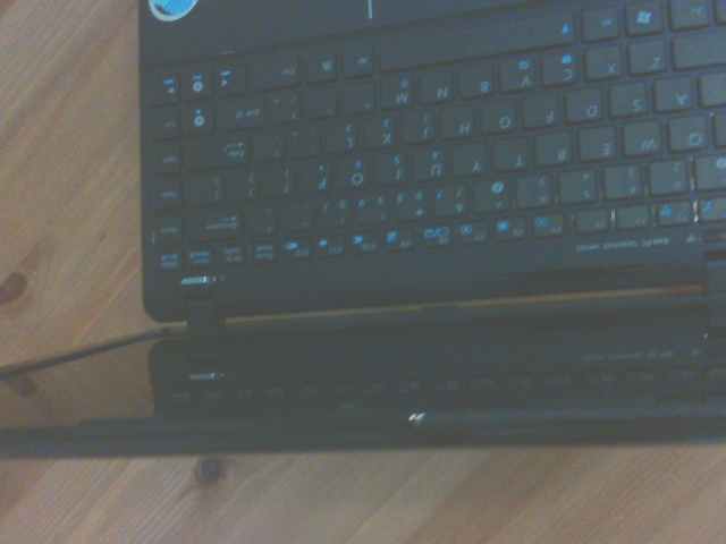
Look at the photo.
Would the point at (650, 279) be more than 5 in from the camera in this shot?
yes
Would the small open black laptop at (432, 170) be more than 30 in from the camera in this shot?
no
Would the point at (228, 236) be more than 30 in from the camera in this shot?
no
